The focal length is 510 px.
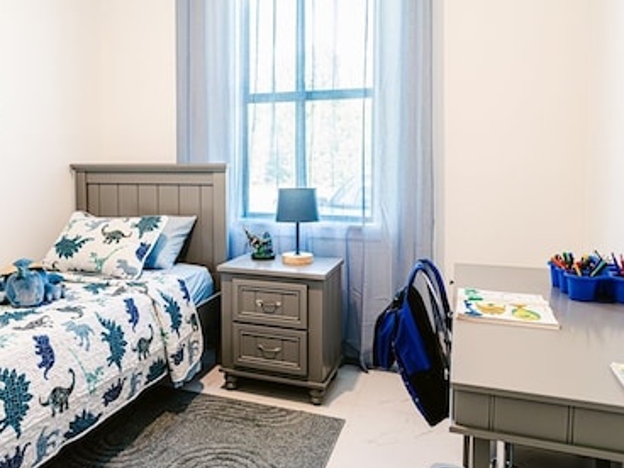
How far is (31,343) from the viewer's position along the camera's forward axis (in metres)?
1.67

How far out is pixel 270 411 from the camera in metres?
2.48

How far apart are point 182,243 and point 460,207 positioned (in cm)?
160

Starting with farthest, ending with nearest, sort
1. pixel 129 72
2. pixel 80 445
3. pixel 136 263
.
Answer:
1. pixel 129 72
2. pixel 136 263
3. pixel 80 445

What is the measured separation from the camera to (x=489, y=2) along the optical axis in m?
2.72

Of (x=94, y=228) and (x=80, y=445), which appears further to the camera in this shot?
(x=94, y=228)

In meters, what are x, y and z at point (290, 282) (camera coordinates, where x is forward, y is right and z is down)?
(2.54, -0.12, 0.23)

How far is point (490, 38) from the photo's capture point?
8.99 ft

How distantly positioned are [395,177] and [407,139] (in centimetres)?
21

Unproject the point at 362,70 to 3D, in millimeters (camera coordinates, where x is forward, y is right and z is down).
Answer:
(2847, 272, -926)

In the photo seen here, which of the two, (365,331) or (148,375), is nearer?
(148,375)

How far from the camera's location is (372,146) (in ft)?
9.37

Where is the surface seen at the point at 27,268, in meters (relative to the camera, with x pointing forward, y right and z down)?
(2.13, -1.25, 0.15)

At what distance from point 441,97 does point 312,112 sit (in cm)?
71

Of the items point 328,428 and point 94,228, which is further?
point 94,228

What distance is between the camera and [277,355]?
2.61 meters

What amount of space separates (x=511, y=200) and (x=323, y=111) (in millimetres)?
1125

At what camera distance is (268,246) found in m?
2.85

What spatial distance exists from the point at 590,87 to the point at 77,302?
2.62 meters

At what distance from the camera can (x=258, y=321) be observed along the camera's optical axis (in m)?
2.62

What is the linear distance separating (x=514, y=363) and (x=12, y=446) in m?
1.48

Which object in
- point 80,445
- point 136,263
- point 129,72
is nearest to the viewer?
point 80,445

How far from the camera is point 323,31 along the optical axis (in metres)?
2.87
